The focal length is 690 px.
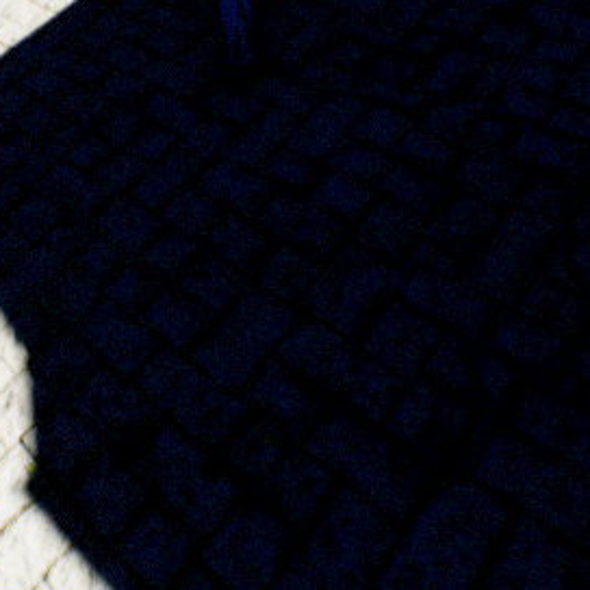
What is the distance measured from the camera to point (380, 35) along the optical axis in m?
6.51

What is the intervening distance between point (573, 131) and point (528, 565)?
3155mm

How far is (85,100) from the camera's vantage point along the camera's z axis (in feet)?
20.7

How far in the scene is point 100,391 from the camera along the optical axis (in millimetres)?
4741

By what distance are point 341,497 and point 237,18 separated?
3.87 m

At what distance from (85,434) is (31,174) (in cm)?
250

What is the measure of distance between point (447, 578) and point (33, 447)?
97.5 inches

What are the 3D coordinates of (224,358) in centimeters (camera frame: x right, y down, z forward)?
(-51, 40, 484)

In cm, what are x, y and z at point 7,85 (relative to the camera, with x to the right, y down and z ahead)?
(-297, -214, 653)

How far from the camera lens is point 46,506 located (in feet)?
14.3

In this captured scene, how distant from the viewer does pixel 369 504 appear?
4.36 m

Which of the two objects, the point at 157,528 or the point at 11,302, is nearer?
the point at 157,528

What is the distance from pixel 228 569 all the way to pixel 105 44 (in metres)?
5.08

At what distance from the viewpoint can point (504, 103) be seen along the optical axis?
5934mm

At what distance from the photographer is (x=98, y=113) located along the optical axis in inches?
244

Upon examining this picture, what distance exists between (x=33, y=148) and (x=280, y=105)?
2319 mm

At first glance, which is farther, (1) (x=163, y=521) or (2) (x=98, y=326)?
(2) (x=98, y=326)

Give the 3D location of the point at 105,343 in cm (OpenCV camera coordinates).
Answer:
(-136, 34, 493)

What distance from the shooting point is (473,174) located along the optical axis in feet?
18.2

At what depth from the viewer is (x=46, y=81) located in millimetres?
6522
